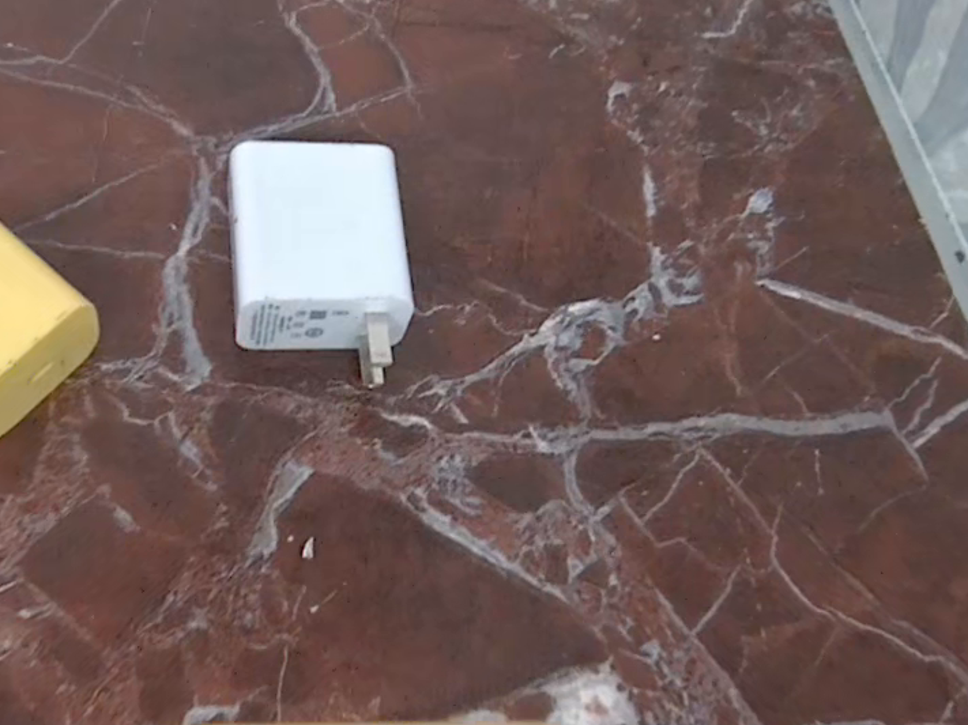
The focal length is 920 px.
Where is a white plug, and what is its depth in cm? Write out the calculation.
Position in the image: (319, 221)
Edge pixels: (235, 265), (407, 260)
Apparent size = sqrt((407 - 235)**2 + (265 - 260)**2) = 172 px
Real size ~ 4.9 cm
Distance = focal length * real size / apparent size = 920 * 4.9 / 172 = 26.2 cm
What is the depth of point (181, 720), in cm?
23.6
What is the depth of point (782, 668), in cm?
26.8
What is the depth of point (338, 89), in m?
0.321
